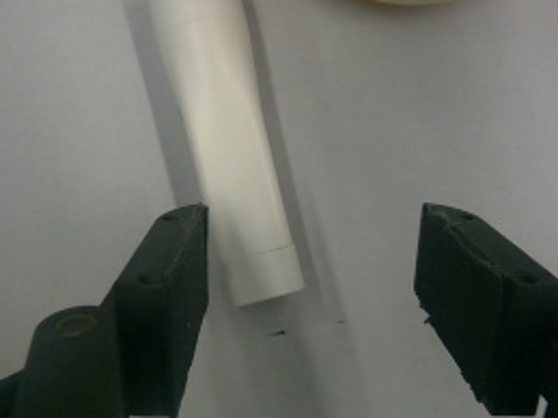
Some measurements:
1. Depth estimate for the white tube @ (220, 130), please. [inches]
approximately 4.9 inches
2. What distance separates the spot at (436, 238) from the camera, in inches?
approximately 3.7 inches
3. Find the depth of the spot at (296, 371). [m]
approximately 0.133 meters
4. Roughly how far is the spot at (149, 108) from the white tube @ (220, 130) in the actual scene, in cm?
approximately 2.3 centimeters
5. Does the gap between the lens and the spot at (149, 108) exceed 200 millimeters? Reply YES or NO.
NO
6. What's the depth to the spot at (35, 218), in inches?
approximately 5.0 inches
